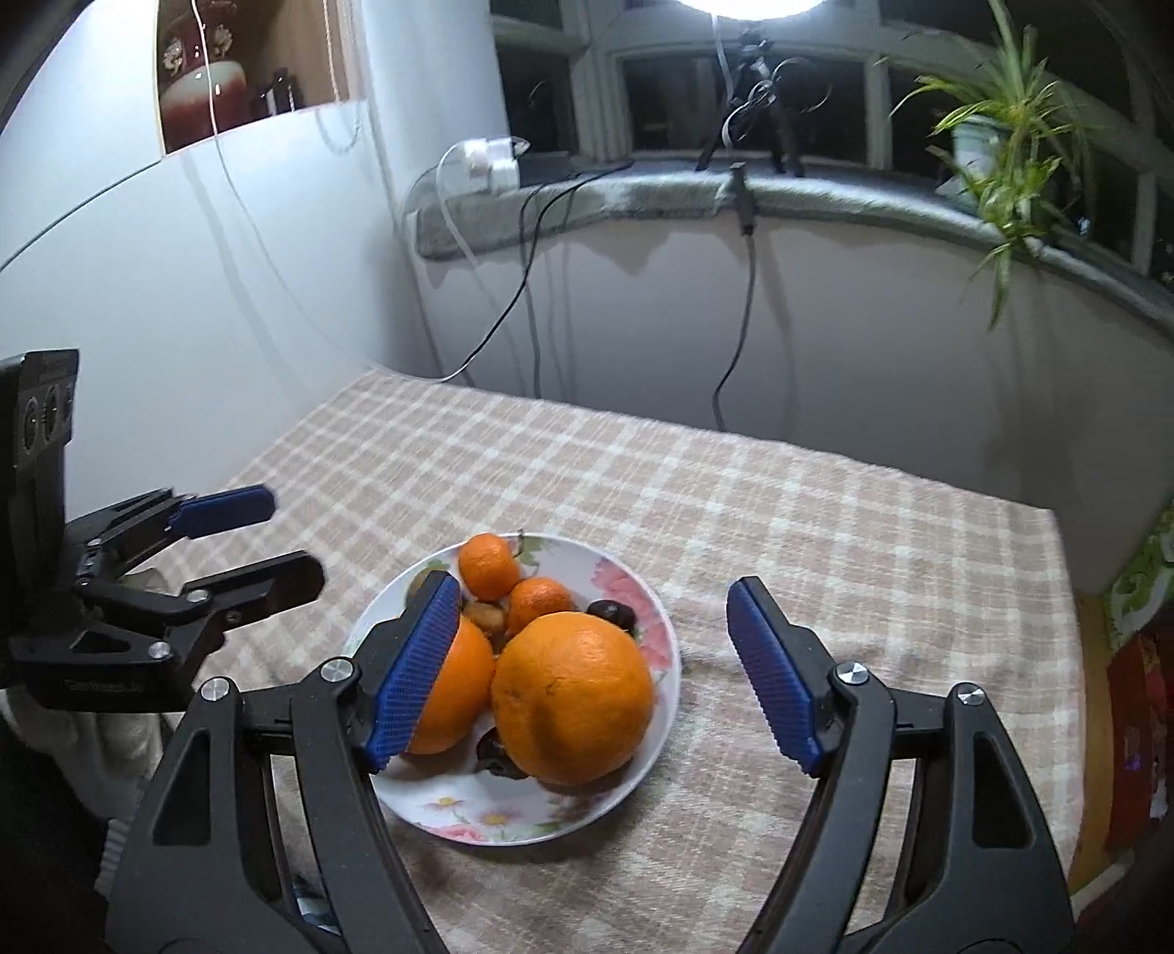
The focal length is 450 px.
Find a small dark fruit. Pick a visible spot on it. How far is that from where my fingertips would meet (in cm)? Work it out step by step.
Where the fingertips would meet: at (594, 588), depth ≈ 12.9 cm
Small dark fruit: at (613, 607), depth ≈ 21.3 cm
Ahead = object depth − fingertip depth = 21.3 − 12.9 = 8.4 cm
Right of the fingertips ≈ 1.0 cm
Down from the fingertips ≈ 3.4 cm
Distance = √(ahead² + right² + down²) = √(8.4² + 1.0² + 3.4²) = 9.1 cm
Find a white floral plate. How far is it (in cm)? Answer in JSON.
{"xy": [438, 793], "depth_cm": 15.6}
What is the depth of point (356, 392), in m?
0.526
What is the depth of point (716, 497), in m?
0.316
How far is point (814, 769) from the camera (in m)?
0.055
